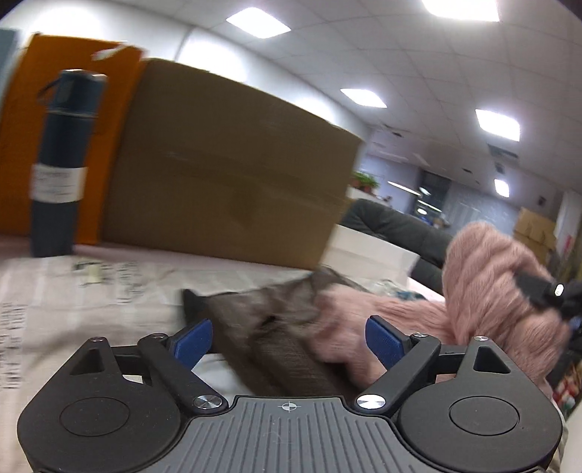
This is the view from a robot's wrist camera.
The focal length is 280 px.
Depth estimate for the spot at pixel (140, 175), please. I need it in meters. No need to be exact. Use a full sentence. The range from the camera to the spot at pixel (140, 175) is 0.35 meters.
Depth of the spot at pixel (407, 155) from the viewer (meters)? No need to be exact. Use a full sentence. The spot at pixel (407, 155) has a depth from the camera of 5.53 meters.
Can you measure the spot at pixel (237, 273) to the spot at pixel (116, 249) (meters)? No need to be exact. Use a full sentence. The 3D distance between the spot at pixel (237, 273) and the spot at pixel (116, 249) comes to 0.19 meters.
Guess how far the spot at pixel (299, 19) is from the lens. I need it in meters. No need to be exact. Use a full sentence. From the viewpoint of this photo, the spot at pixel (299, 19) is 2.45 meters away.
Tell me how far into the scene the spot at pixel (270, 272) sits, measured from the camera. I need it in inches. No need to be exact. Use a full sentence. The spot at pixel (270, 272) sits 19 inches from the camera.
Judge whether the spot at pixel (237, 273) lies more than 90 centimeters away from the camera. Nope.
